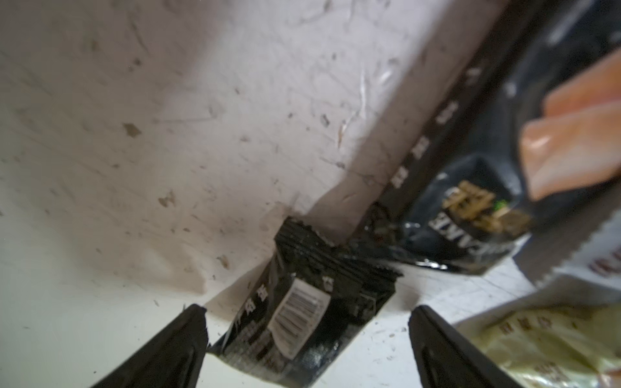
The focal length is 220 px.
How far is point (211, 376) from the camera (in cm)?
16.1
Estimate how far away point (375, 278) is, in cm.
8.0
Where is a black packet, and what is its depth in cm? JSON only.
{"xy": [318, 294], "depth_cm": 7.3}
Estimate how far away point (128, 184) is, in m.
0.074
